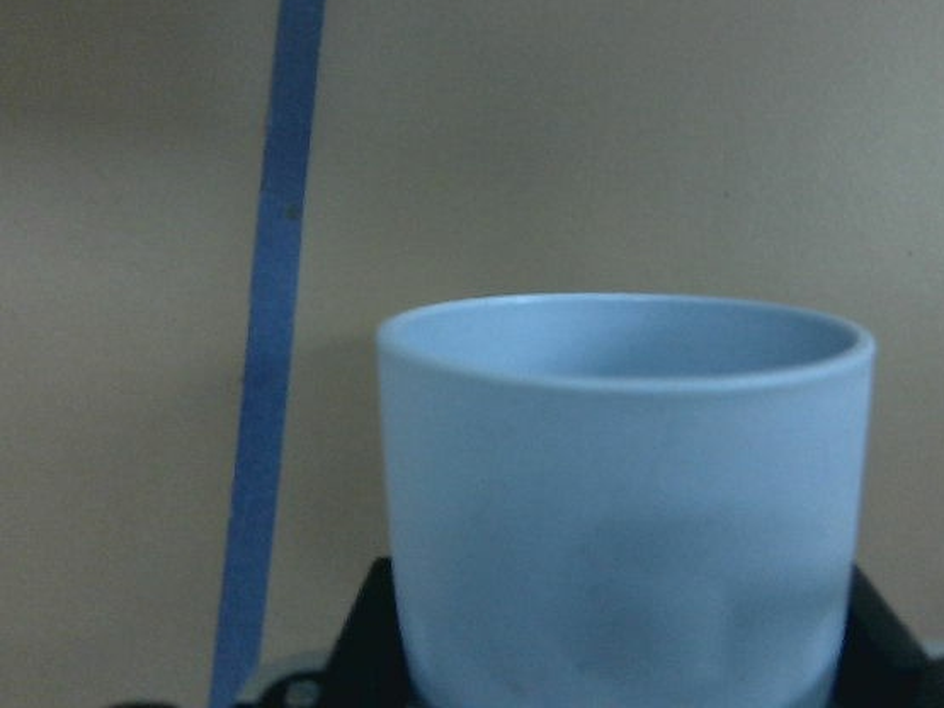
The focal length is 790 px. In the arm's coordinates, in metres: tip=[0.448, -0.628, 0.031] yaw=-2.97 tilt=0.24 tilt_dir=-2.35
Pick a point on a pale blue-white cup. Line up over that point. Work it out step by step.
Pale blue-white cup: pixel (625, 470)
Going straight down, the gripper lands at: (606, 586)
Error right in the image ~ -0.004 m
Error up in the image ~ 0.028 m
Image right, in the arm's axes = (cos(yaw), sin(yaw)) = (cos(-2.97), sin(-2.97)) = (-0.985, -0.171)
Image up, in the arm's axes = (-sin(yaw), cos(yaw)) = (0.171, -0.985)
Move = error right * image right + error up * image up = -0.004 * (-0.985, -0.171) + 0.028 * (0.171, -0.985) = (0.009, -0.027) m
Goal = tip + move = (0.448, -0.628) + (0.009, -0.027) = (0.457, -0.655) m
Length of the move = sqrt(0.009**2 + (-0.027)**2) = 0.028 m
Already lined up (within 0.02 m)? 0.028 >= 0.02, so no
